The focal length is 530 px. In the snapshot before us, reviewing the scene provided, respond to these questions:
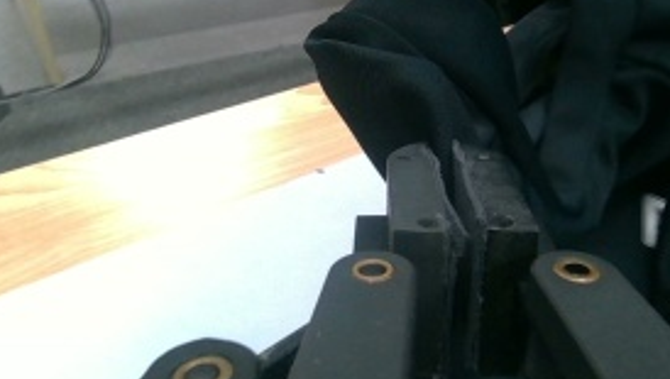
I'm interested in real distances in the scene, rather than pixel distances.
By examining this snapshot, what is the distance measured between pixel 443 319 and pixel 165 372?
0.138ft

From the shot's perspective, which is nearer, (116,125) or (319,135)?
(319,135)

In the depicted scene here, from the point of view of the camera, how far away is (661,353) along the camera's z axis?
5.6 centimetres

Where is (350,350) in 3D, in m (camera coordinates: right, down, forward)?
(0.002, 0.018, 0.061)

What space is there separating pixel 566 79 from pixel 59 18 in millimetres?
1660

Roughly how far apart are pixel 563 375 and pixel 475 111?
0.276ft

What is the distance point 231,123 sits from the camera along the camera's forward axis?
38.0cm

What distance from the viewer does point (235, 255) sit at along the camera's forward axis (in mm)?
277

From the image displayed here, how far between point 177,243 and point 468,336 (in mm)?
215

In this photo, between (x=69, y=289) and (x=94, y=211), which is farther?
(x=94, y=211)

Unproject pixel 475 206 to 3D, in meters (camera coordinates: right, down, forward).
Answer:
(0.024, 0.003, 0.088)

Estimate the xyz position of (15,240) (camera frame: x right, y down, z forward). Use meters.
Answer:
(-0.167, 0.027, 0.296)

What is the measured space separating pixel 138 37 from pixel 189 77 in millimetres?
246

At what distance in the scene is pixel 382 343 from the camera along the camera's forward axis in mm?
61

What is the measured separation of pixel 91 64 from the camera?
154.4cm

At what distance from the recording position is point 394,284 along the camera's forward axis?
2.87 inches

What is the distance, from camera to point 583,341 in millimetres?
59

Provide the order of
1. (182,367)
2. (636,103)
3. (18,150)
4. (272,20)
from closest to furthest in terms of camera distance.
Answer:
(182,367)
(636,103)
(18,150)
(272,20)

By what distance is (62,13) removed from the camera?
1532 mm

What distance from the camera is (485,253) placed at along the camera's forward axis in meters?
0.08

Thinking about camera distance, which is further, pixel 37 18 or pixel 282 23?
pixel 282 23

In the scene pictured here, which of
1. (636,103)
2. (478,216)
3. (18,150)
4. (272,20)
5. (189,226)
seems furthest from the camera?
(272,20)

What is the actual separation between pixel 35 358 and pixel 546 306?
229 millimetres
